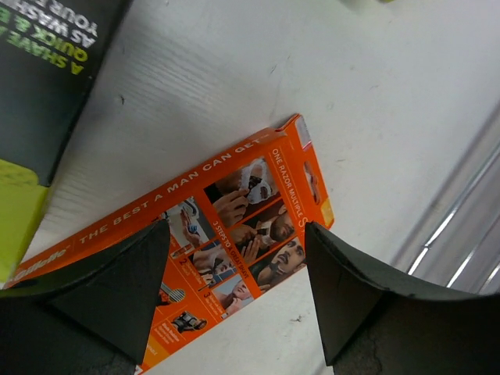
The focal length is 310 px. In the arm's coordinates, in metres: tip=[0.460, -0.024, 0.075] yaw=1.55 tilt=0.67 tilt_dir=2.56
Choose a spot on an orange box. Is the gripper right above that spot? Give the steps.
Orange box: pixel (238, 211)
Spot straight below the gripper: (218, 203)
Gap right in the image ≈ 0.012 m
Gap up in the image ≈ -0.006 m
Image right, in the arm's axes = (cos(yaw), sin(yaw)) = (cos(1.55), sin(1.55)) = (0.021, 1.000)
Image up, in the arm's axes = (-sin(yaw), cos(yaw)) = (-1.000, 0.021)
Move = gap right × image right + gap up × image up = 0.012 × (0.021, 1.000) + (-0.006) × (-1.000, 0.021) = (0.006, 0.012) m
New position = tip + move = (0.460, -0.024) + (0.006, 0.012) = (0.466, -0.012) m
Length of the move = √(0.006² + 0.012²) = 0.013 m
Lined up (within 0.02 m)? 0.013 < 0.02, so yes
